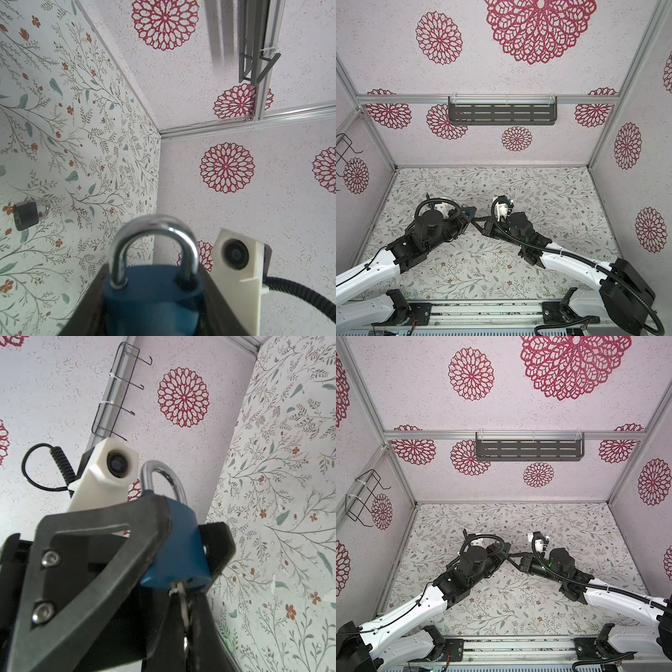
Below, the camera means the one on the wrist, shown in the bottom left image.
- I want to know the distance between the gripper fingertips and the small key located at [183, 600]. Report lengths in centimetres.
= 1.2
